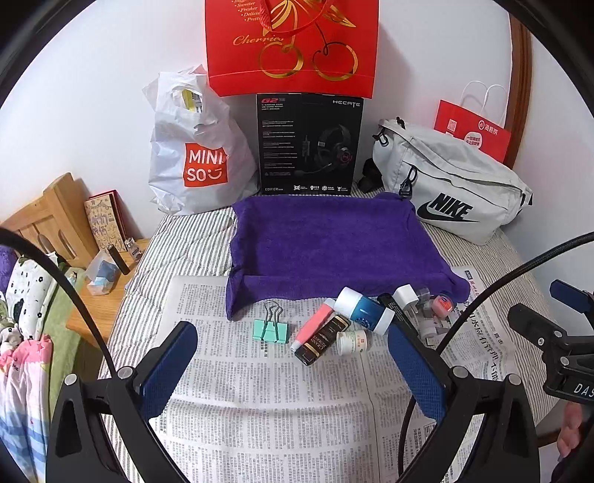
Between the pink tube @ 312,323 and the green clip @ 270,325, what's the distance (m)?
My estimate is 0.052 m.
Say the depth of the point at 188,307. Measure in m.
Maybe 0.298 m.
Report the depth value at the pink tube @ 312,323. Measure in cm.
That's 27.8 cm.
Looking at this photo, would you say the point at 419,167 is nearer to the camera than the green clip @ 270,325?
No.
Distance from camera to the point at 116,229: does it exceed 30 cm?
Yes.
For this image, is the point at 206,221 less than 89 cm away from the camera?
Yes.
